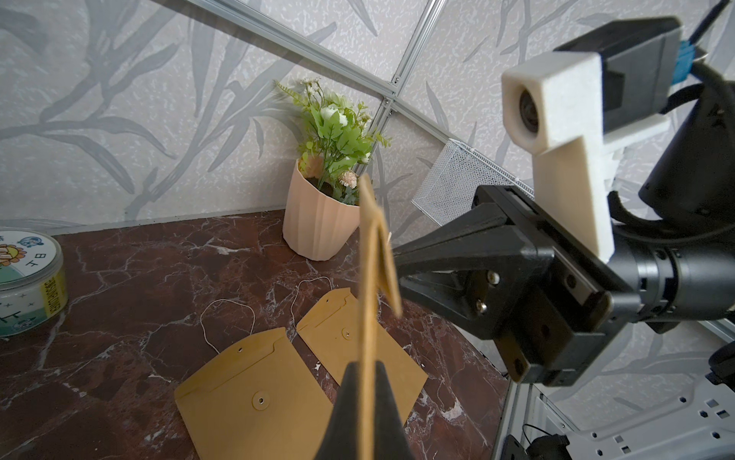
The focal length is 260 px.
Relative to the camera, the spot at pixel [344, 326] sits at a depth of 54.2 centimetres.
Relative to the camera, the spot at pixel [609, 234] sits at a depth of 11.5 centimetres.
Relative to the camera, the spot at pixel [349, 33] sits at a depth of 59.8 centimetres.
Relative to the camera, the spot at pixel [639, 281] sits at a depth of 13.4 centimetres.
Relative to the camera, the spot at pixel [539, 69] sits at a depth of 9.8 centimetres.
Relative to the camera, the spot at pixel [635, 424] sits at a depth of 33.3 centimetres.
